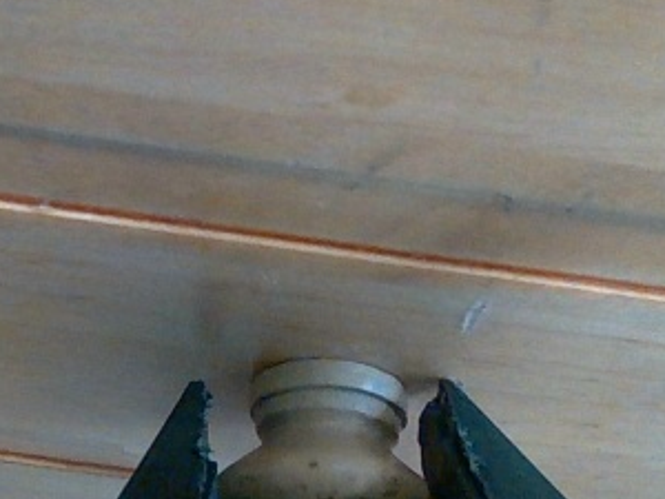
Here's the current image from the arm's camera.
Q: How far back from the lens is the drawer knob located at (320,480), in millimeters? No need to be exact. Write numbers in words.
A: Eighty-seven millimetres.
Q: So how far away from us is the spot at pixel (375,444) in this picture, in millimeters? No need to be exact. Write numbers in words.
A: Ninety-one millimetres.
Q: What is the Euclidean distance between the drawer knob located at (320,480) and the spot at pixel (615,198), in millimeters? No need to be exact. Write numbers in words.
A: Thirty-nine millimetres.
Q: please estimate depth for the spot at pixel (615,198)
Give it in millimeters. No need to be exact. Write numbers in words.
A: Seventy millimetres.
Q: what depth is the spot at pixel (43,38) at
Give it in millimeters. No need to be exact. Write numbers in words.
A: Fifty-seven millimetres.
